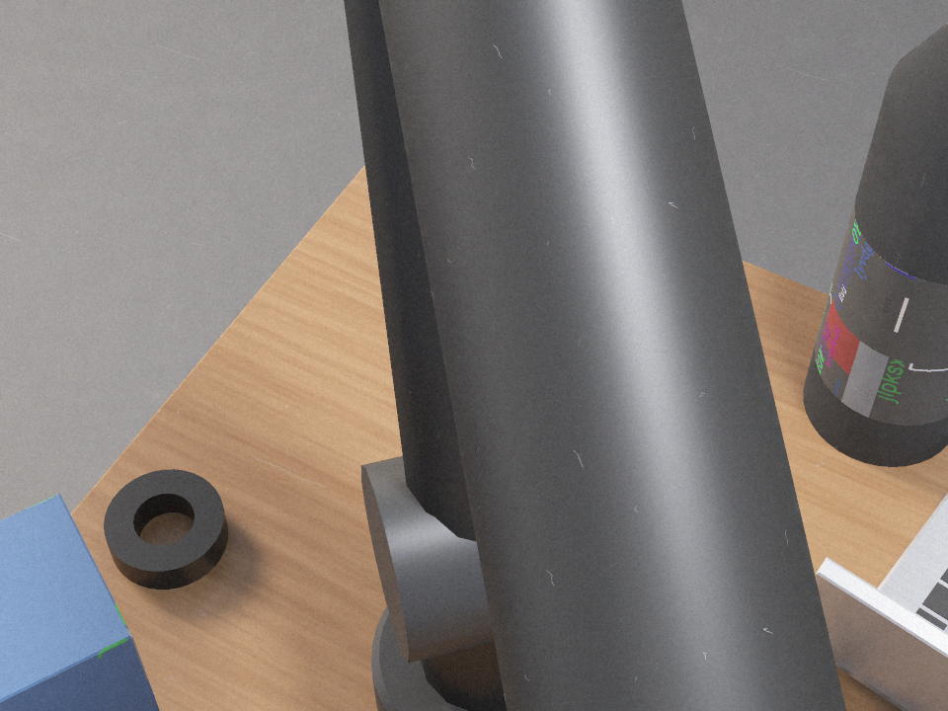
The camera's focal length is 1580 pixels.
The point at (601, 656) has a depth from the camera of 29.1 cm.
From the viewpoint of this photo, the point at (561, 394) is 30.2 cm away.
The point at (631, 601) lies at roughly 29.0 cm from the camera.
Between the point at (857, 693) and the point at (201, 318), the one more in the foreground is the point at (857, 693).
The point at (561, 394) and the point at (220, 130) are 189.0 cm apart.
